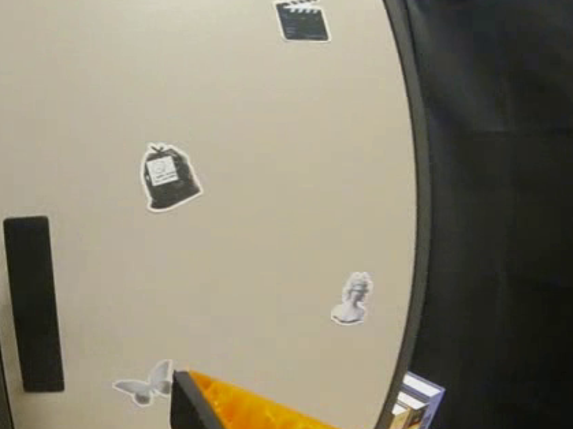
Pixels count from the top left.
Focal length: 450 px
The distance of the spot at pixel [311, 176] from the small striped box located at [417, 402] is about 18.8 inches.
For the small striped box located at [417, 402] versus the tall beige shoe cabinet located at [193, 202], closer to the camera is the tall beige shoe cabinet.
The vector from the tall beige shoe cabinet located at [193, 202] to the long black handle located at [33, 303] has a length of 5.7 inches.
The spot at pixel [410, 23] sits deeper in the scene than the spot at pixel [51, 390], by 32.9 inches.
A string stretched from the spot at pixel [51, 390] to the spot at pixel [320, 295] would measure 9.1 inches.
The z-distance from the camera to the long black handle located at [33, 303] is 11.0 inches.
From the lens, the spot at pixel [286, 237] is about 13.8 inches away.
